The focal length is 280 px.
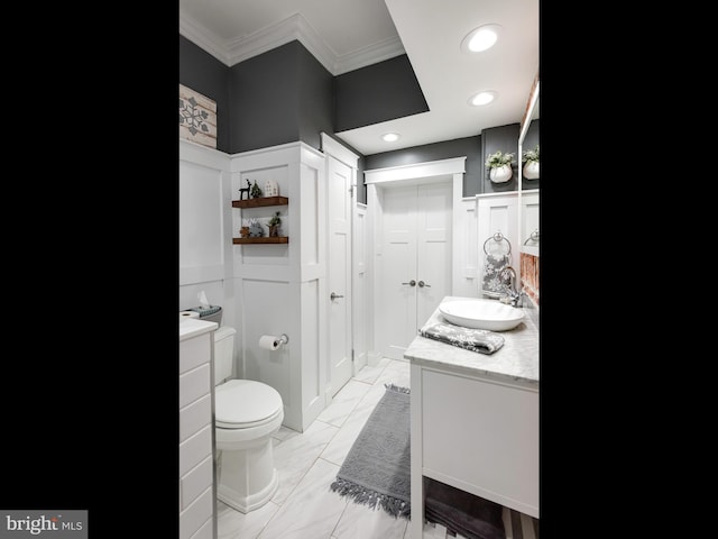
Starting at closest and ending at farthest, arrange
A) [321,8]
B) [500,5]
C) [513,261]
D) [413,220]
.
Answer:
[500,5], [321,8], [513,261], [413,220]

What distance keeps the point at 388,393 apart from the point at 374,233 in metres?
1.46

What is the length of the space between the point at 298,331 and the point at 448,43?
1.71m

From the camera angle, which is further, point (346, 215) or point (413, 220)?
point (413, 220)

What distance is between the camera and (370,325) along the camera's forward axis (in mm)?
2865

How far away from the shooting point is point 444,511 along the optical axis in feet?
3.71

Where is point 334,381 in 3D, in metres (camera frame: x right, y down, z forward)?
(-0.19, 0.87, 2.19)

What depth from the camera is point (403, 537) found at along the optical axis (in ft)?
3.75

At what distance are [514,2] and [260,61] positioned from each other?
1.46m

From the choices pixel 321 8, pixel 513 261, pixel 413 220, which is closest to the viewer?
pixel 321 8

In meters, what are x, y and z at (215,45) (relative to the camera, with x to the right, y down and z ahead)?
(-0.91, -1.43, 1.79)

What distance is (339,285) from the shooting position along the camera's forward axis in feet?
7.35

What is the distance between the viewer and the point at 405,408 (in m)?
2.03

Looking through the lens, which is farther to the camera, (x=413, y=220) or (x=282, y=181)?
(x=413, y=220)

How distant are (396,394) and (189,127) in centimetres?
231

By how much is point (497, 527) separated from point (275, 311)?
1512 mm

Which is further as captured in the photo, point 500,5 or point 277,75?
point 277,75

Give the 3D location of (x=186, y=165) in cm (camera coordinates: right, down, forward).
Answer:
(-100, -60, 163)

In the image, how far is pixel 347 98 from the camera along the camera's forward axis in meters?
2.06

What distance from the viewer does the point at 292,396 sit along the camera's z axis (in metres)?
1.82

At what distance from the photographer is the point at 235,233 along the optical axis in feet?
6.31

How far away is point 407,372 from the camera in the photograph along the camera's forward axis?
2.61 m

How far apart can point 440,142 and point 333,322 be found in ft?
5.79
